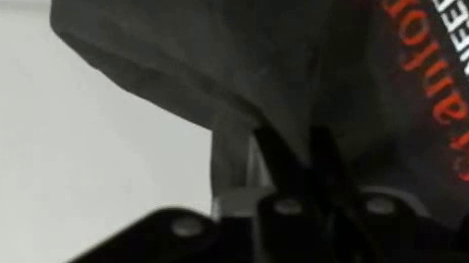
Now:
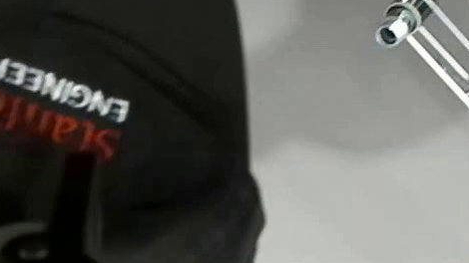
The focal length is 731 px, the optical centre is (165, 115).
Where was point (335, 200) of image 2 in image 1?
hidden
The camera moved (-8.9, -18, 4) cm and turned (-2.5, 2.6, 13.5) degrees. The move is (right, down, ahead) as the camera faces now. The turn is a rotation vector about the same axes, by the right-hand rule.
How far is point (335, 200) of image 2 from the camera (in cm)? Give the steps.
Match in image 1: hidden, so can't triangulate
Estimated depth ≈ 86.6 cm
